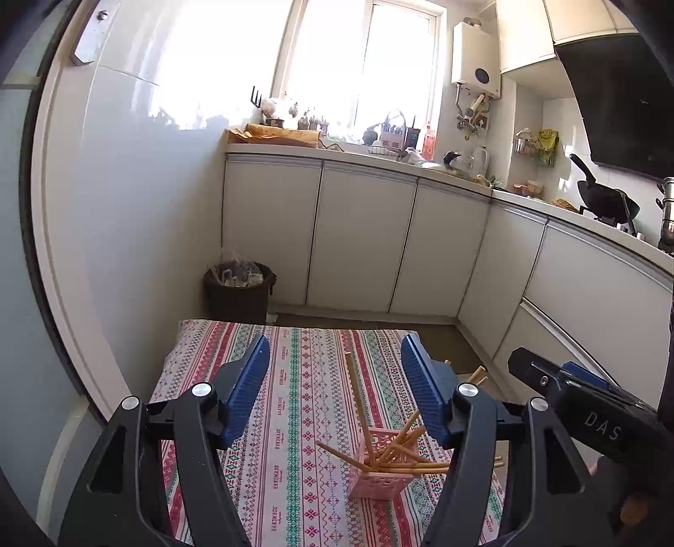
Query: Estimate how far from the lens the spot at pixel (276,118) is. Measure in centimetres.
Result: 132.6 cm
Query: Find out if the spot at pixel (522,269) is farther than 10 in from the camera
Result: yes
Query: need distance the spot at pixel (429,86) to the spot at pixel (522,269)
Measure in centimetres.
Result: 139.5 cm
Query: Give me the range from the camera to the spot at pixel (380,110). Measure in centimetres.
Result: 145.4 cm
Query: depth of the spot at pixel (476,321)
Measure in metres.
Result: 1.125 m
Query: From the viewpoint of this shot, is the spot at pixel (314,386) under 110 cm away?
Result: yes
